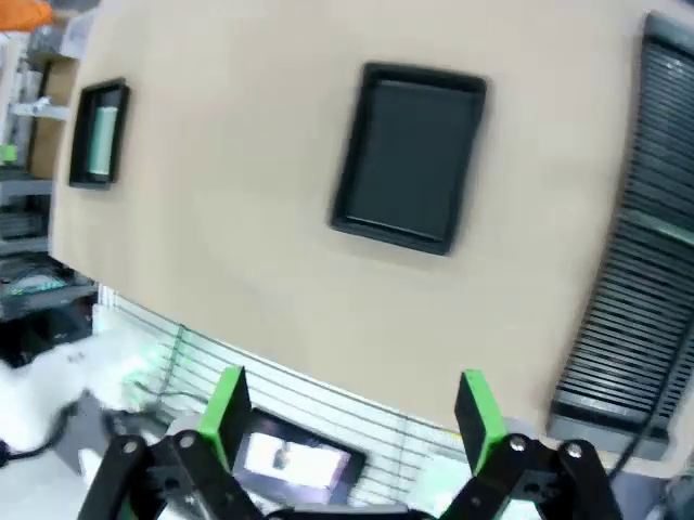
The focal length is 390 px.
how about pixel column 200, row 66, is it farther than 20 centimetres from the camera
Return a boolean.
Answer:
True
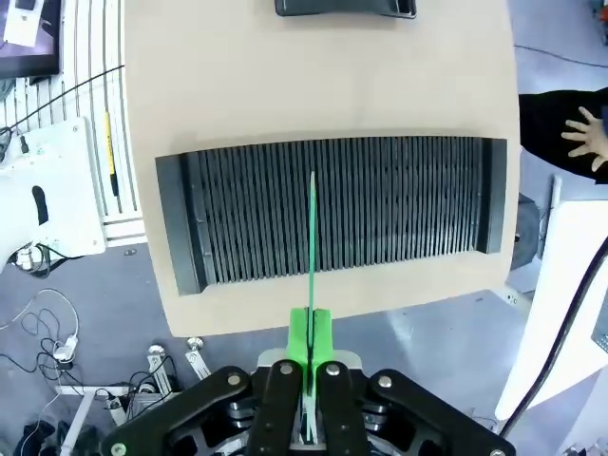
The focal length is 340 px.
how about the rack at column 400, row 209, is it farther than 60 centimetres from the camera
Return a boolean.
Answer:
False
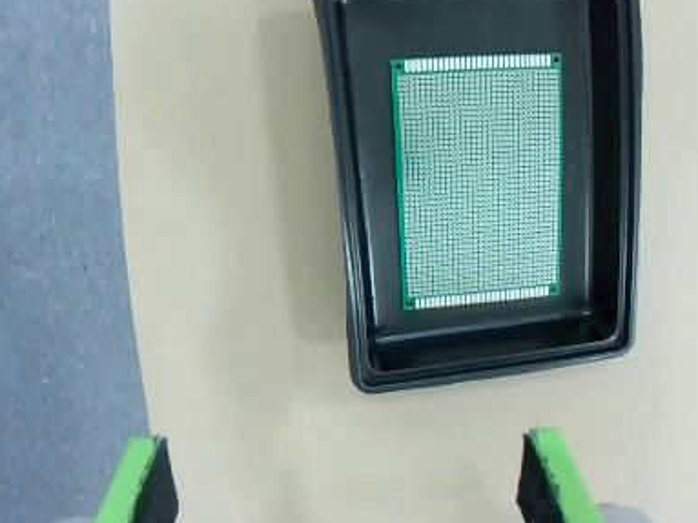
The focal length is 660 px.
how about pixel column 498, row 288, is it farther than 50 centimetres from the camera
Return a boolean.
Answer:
False
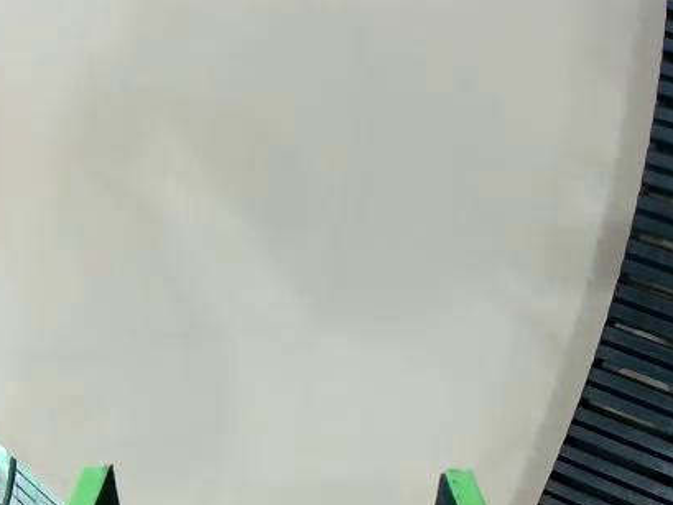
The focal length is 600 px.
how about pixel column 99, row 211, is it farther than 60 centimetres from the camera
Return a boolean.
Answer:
False
